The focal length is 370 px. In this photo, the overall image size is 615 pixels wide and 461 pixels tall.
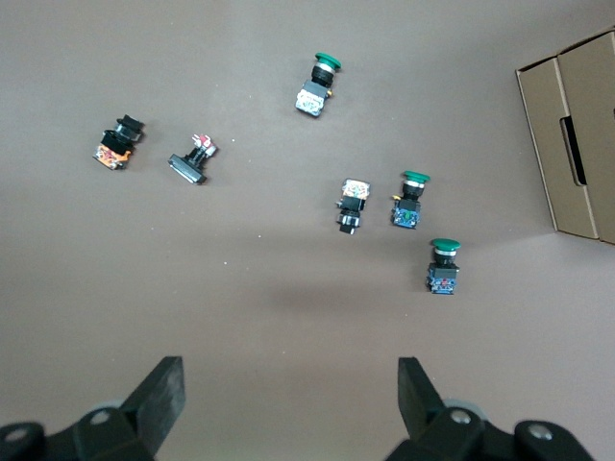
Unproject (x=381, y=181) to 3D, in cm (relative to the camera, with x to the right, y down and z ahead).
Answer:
(10.5, -7.4, 54.3)

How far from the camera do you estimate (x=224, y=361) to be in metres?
0.60

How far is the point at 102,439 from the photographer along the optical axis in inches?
3.81

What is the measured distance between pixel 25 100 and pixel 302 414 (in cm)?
63.7

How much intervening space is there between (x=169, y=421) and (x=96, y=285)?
523 mm

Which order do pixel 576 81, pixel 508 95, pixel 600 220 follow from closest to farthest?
pixel 576 81 < pixel 600 220 < pixel 508 95

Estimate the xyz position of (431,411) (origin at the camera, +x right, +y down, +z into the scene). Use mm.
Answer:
(37, 55, 113)

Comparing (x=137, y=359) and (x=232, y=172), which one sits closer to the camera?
(x=232, y=172)

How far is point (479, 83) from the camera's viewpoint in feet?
1.70

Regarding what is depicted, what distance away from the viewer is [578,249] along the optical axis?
0.56 m

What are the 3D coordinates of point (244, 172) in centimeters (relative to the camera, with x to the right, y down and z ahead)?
(-9.6, -8.7, 54.4)

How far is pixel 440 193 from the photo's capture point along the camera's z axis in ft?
1.79

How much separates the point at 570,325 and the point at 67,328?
31.33 inches

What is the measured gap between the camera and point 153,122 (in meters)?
0.53

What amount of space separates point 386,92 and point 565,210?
298 millimetres

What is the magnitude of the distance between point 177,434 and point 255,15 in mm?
665

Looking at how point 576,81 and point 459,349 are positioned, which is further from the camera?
point 459,349

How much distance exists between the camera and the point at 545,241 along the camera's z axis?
0.55 m

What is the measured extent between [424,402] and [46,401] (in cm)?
72.7

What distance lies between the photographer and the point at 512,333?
1.900ft

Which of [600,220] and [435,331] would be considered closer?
[600,220]

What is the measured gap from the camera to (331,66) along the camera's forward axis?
1.630 feet

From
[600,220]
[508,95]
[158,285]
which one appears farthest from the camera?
[158,285]
